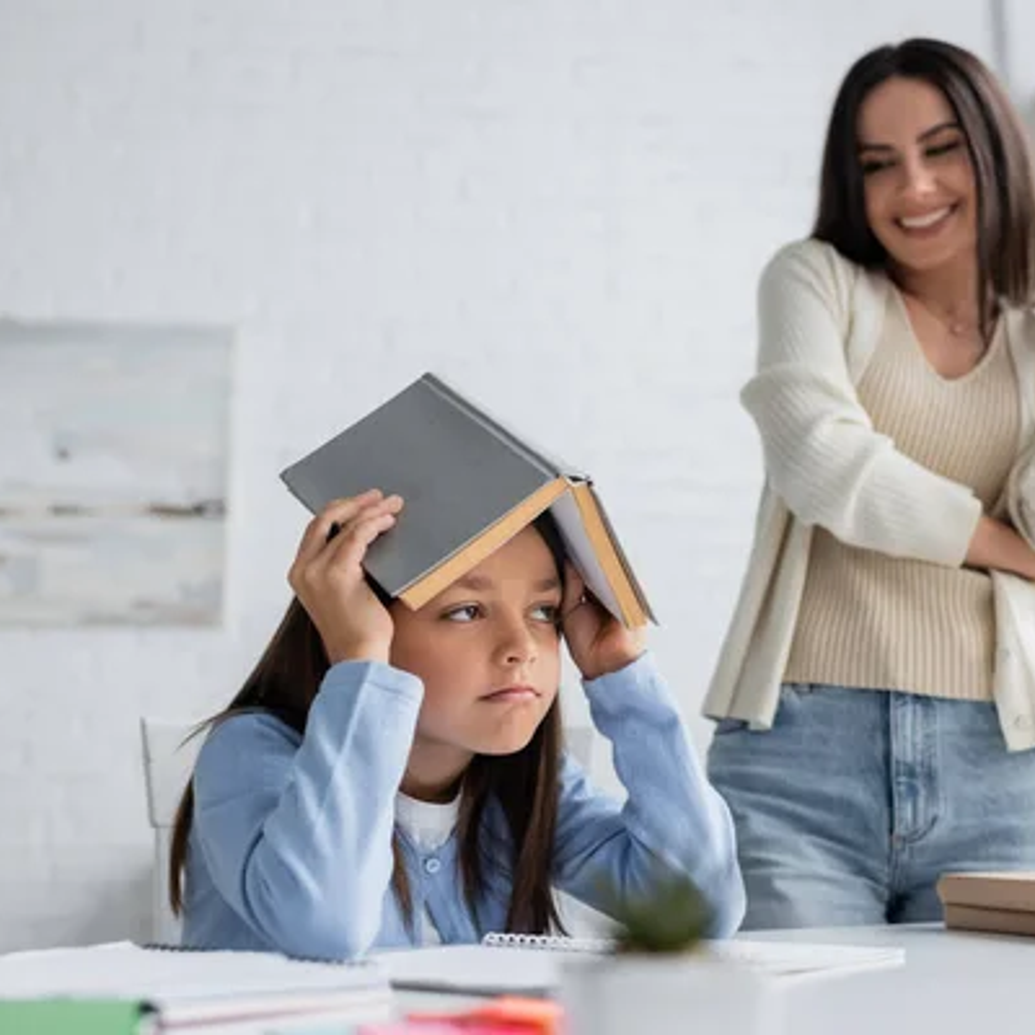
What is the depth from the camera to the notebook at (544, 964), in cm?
104.6
